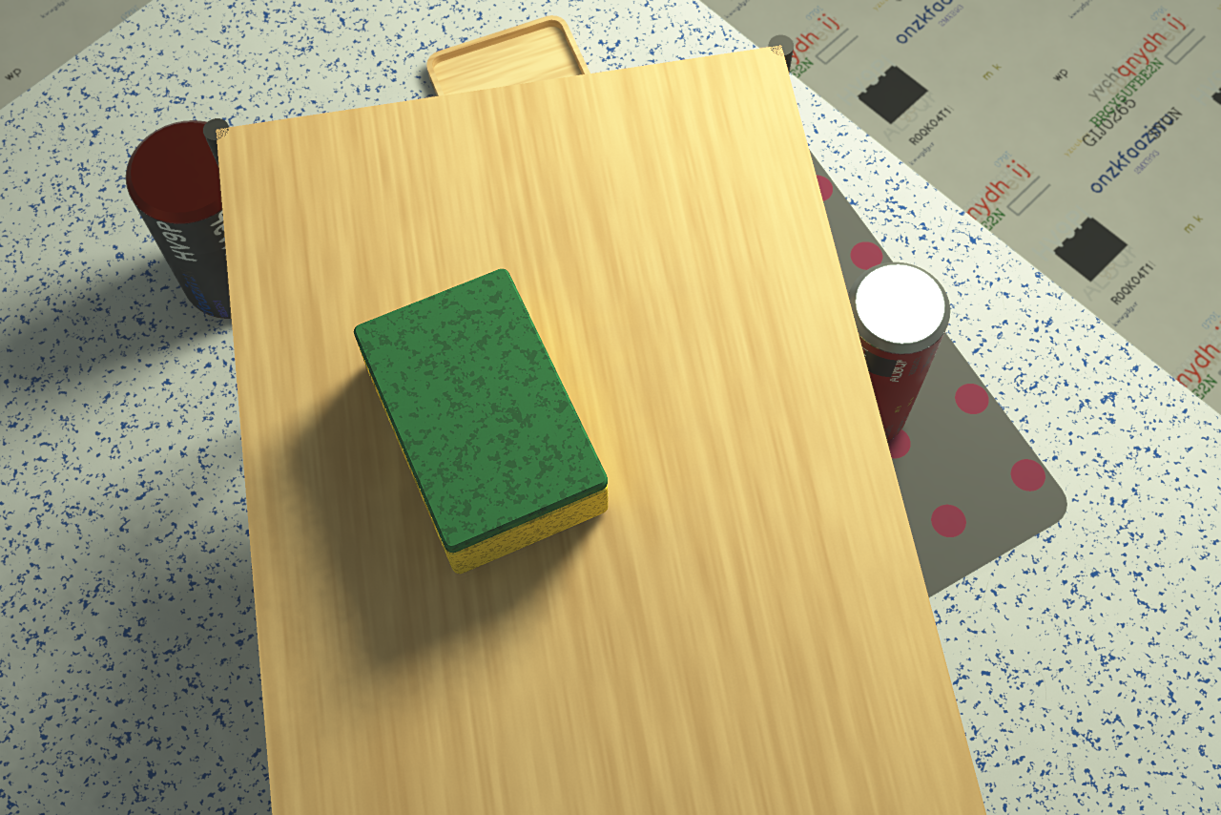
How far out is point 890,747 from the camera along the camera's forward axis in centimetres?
54.3

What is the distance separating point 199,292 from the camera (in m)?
0.894

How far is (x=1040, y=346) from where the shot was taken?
3.003ft

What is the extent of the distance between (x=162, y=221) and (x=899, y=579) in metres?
0.462

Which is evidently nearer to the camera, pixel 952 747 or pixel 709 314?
pixel 952 747

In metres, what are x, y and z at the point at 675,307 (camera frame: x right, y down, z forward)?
(0.026, -0.040, 0.614)

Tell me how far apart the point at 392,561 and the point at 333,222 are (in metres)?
0.151

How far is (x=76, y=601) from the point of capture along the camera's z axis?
0.856 meters

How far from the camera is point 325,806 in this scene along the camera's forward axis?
53.6 centimetres

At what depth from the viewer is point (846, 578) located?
568 mm

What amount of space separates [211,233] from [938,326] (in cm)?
39.5

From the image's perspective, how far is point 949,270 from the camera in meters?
0.937

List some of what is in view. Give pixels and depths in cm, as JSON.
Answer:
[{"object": "sponge", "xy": [483, 420], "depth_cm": 56.0}]

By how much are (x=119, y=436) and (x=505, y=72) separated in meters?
0.339

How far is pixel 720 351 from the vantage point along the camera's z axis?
0.606 m

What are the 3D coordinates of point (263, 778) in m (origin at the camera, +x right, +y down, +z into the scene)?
(-0.187, 0.200, 0.816)

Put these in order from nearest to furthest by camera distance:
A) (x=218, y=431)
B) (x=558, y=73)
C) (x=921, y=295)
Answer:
(x=921, y=295) → (x=218, y=431) → (x=558, y=73)

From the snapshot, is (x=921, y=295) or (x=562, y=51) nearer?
(x=921, y=295)
